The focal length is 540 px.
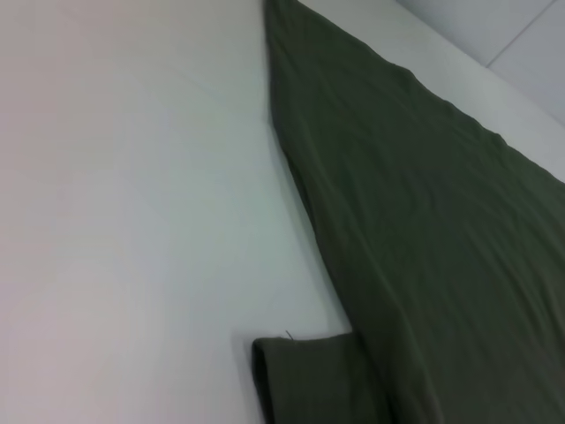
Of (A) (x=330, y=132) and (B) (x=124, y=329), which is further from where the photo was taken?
(A) (x=330, y=132)

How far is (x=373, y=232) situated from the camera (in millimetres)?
343

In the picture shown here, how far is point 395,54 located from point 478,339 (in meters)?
0.419

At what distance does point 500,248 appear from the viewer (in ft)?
1.480

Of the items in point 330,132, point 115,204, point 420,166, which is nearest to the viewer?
point 115,204

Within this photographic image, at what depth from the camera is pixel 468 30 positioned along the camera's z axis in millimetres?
888

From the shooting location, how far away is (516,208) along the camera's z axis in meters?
0.543

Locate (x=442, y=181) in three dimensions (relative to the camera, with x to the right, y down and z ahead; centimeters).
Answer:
(14.6, -3.0, 47.4)

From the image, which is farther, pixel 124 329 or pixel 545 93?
pixel 545 93

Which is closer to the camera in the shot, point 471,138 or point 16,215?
point 16,215

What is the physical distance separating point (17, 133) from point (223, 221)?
98mm

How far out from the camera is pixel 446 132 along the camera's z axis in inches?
22.34

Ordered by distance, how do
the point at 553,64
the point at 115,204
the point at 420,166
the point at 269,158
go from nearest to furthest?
1. the point at 115,204
2. the point at 269,158
3. the point at 420,166
4. the point at 553,64

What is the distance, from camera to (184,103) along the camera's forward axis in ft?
1.031

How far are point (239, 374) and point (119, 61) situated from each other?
189 millimetres

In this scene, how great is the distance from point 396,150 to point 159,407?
332 millimetres

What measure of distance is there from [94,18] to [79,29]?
0.065 feet

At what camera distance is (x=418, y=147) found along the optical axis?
0.495 m

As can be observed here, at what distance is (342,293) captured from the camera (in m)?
0.275

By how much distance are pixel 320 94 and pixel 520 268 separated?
0.218m

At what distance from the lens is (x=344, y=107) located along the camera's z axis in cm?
45.1

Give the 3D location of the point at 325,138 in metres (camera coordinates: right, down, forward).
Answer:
(0.035, -0.056, 0.392)

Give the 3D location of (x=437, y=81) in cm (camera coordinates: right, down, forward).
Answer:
(20.3, -17.0, 68.5)
